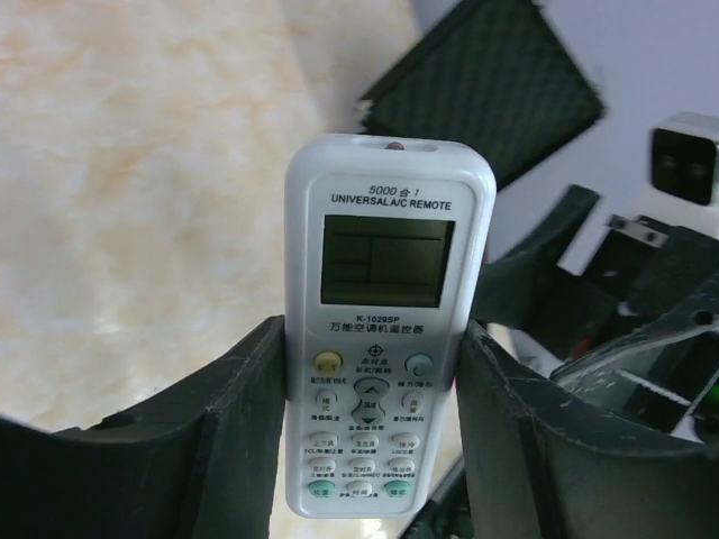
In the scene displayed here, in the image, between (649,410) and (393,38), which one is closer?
(649,410)

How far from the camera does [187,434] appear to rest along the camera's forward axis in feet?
0.222

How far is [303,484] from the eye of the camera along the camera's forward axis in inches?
6.06

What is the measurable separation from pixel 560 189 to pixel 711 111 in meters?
0.216

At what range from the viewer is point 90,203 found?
35.5 cm

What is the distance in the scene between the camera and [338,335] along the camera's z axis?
12.8cm

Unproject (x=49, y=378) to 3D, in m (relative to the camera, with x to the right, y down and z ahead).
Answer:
(-0.203, 0.072, 0.320)

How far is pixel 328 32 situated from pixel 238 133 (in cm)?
21.6

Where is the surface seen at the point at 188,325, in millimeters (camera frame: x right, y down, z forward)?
(-139, 45, 397)

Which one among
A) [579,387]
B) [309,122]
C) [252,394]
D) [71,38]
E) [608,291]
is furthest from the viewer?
[309,122]

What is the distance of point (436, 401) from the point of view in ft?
0.460

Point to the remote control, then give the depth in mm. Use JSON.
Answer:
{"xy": [385, 316], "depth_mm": 125}

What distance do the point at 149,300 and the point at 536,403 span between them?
13.82 inches

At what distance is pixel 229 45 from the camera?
1.550ft

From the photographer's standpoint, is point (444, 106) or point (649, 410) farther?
point (444, 106)

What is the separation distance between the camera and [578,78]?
0.572m

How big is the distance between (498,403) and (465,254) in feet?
0.128

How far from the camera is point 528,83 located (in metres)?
0.568
